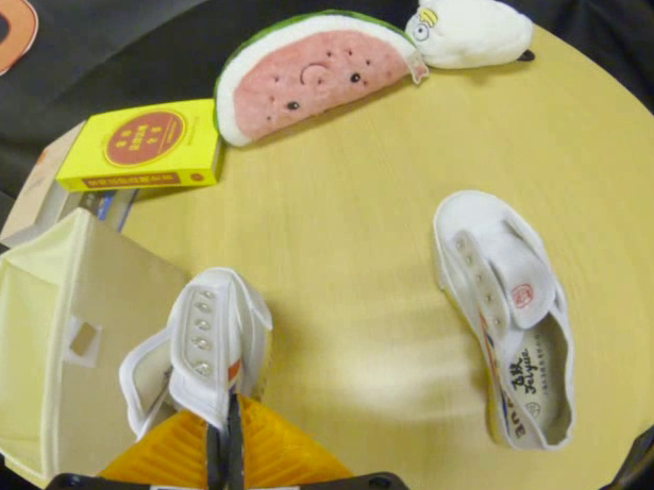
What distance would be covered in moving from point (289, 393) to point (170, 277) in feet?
0.60

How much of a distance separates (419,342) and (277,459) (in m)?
0.20

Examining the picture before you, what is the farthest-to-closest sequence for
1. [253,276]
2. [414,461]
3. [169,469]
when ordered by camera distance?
[253,276], [414,461], [169,469]

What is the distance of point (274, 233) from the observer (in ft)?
1.23

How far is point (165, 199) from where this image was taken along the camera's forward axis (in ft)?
1.51

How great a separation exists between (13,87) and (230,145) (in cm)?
62.3

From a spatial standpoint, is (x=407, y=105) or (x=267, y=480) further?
(x=407, y=105)

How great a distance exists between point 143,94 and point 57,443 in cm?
75.9

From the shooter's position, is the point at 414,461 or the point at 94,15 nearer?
the point at 414,461

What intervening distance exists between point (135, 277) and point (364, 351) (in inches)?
8.63

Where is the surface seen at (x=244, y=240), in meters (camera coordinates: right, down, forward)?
(-0.093, -0.006, 0.381)

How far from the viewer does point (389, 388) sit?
9.96 inches

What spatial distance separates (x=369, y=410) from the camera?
0.810 feet

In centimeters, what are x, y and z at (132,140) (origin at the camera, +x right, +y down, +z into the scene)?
(-28.9, -19.0, 44.3)

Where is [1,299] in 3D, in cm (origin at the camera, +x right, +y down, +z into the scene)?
(-37.5, 7.7, 26.2)

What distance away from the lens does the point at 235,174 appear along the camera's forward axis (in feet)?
1.47

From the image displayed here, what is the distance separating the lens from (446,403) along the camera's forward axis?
231 mm

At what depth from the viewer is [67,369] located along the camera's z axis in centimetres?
17.6

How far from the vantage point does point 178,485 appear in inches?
2.55

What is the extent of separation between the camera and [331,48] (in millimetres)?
357

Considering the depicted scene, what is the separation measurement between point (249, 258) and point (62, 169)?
37.1 cm

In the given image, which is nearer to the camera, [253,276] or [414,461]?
[414,461]

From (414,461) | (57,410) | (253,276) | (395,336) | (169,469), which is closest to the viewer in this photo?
(169,469)
